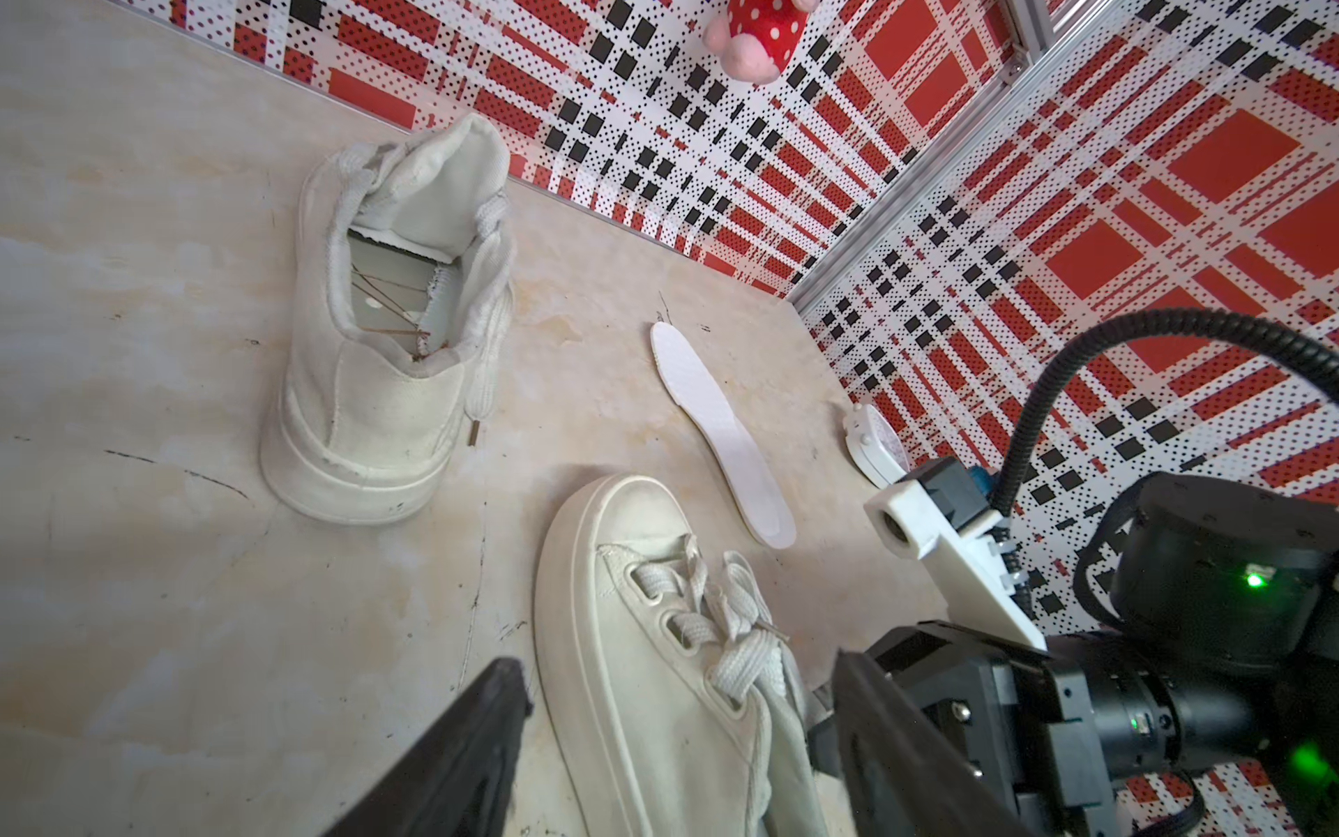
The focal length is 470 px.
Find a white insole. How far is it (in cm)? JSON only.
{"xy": [694, 390], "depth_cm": 46.7}
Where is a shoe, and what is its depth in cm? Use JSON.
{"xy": [402, 298], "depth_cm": 30.6}
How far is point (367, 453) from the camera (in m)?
0.194
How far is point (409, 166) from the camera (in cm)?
22.1
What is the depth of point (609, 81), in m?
0.507
